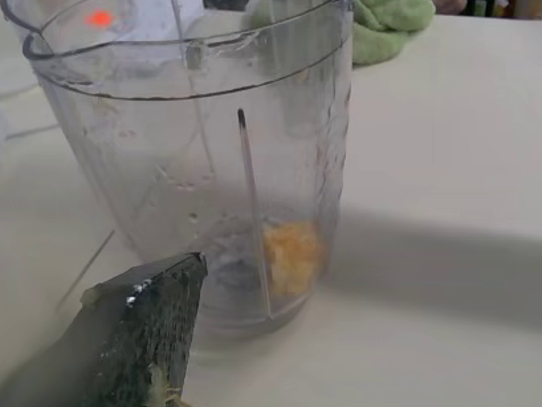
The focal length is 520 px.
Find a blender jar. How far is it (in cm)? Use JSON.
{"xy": [187, 52], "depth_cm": 15.6}
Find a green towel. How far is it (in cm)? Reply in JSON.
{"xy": [391, 12], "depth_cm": 53.8}
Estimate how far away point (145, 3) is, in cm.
24.4
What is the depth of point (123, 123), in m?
0.174
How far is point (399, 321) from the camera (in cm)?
29.5
